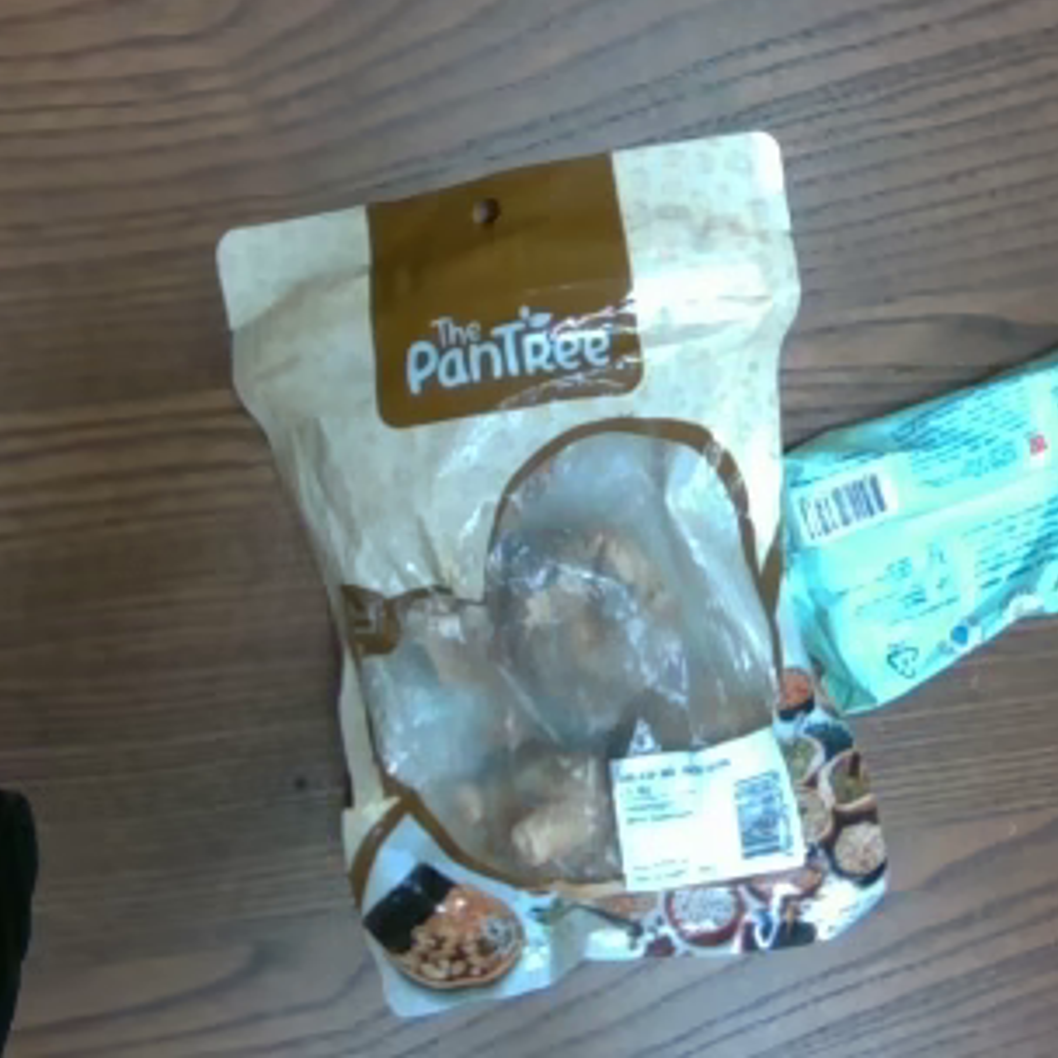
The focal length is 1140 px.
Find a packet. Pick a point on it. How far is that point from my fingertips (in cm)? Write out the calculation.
Where the fingertips would meet: pixel (543, 834), depth ≈ 9.5 cm
Packet: pixel (506, 332), depth ≈ 29.0 cm
Ahead = object depth − fingertip depth = 29.0 − 9.5 = 19.5 cm
Right of the fingertips ≈ -1.2 cm
Down from the fingertips ≈ -6.0 cm
Total distance = √(ahead² + right² + down²) = √(19.5² + (-1.2)² + (-6.0)²) = 20.4 cm
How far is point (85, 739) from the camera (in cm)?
32.0
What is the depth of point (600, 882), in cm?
30.3
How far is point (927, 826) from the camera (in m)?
0.351
